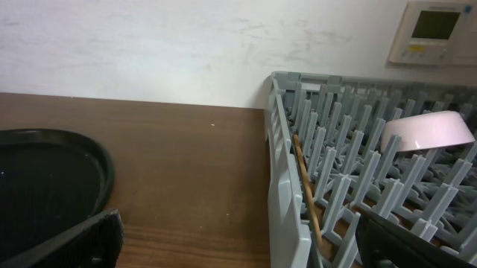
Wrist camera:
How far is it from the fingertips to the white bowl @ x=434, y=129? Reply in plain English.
Straight-line range from the fingertips to the white bowl @ x=434, y=129: 36.1 centimeters.

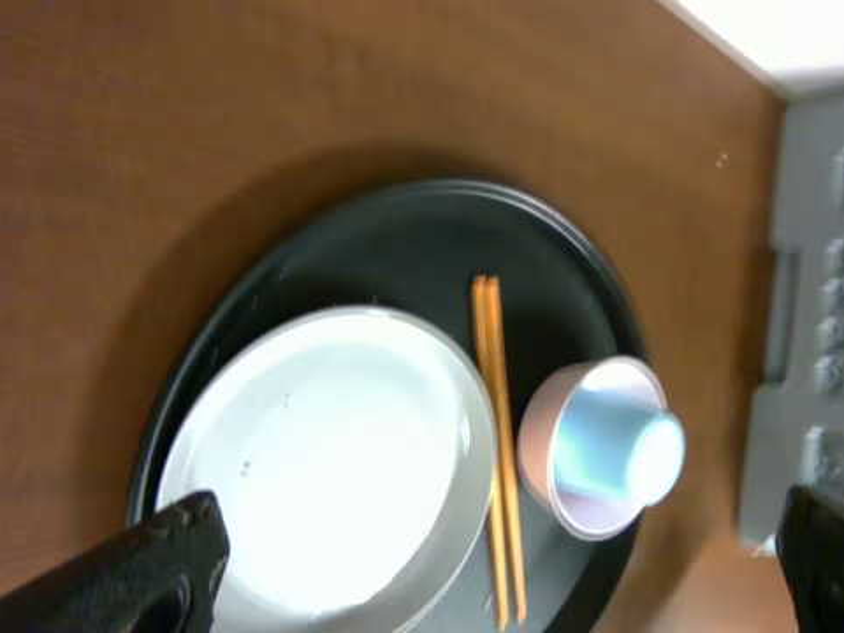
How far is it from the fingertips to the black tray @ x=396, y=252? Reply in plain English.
Straight-line range from the fingertips to the black tray @ x=396, y=252: 25.3 centimeters.

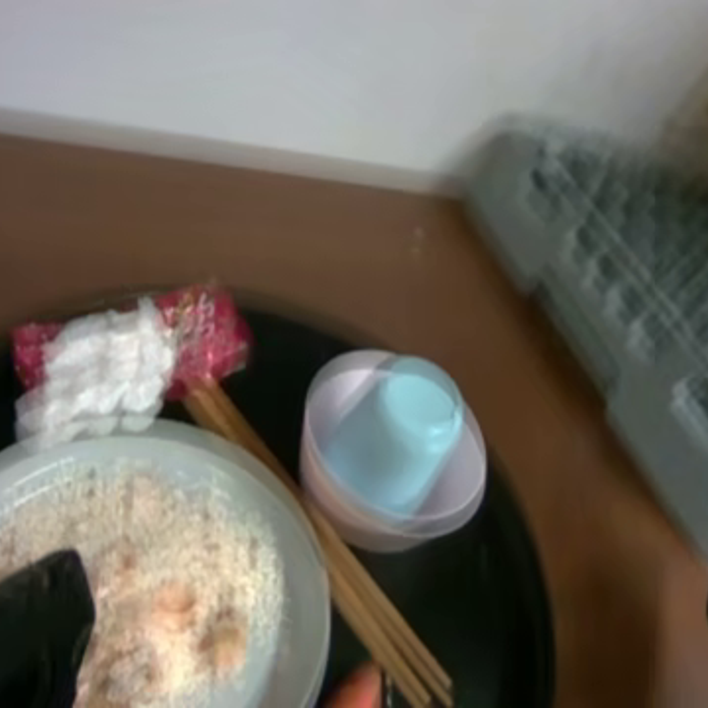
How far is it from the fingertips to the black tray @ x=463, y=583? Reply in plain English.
Straight-line range from the fingertips to the black tray @ x=463, y=583: 33.0 centimeters.

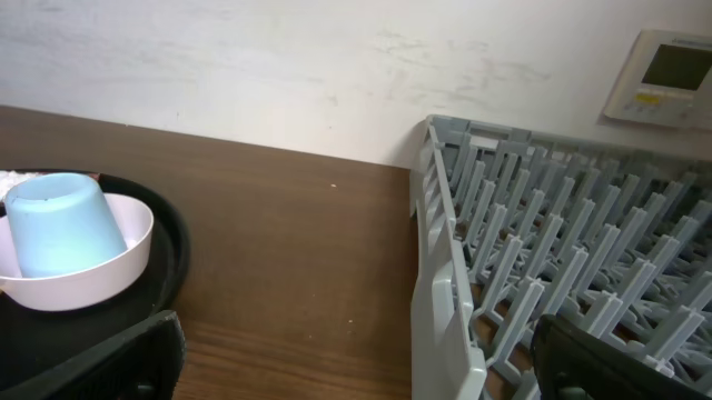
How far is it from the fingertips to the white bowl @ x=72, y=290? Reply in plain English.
Straight-line range from the fingertips to the white bowl @ x=72, y=290: 26.7 centimeters.

